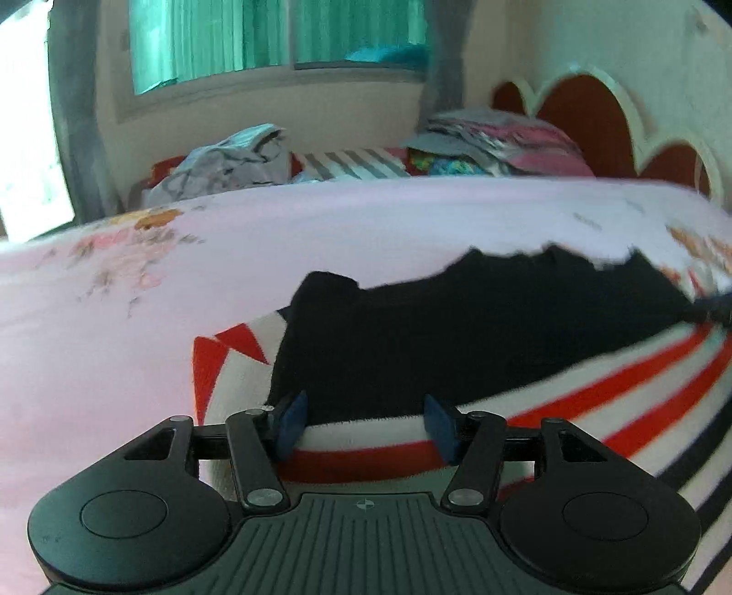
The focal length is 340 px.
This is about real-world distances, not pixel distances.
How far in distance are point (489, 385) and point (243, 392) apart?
12.7 centimetres

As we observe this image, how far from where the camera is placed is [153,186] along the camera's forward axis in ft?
3.436

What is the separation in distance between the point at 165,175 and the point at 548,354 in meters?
1.400

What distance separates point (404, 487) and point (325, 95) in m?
1.784

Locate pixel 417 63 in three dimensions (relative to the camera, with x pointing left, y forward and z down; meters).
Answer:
(-0.292, 1.540, -1.453)

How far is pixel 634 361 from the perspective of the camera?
7.38 inches

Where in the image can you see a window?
[274,36]

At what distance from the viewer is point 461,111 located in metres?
1.180

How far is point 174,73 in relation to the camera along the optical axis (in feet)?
3.963

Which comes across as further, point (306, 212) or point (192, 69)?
point (192, 69)

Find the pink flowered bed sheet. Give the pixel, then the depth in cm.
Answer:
[137,320], 20.3 cm

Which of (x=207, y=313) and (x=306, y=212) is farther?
(x=306, y=212)

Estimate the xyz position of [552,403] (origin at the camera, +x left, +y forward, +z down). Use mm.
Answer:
(-105, 167, 48)

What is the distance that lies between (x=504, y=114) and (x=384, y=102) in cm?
73.7

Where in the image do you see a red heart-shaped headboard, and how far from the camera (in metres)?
[585,123], 1.111 metres

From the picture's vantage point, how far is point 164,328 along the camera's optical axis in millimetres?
199

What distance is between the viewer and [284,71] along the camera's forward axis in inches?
51.91

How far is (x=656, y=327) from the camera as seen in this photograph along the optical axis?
0.211 metres

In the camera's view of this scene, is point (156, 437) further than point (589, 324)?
No

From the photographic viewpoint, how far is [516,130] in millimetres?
940
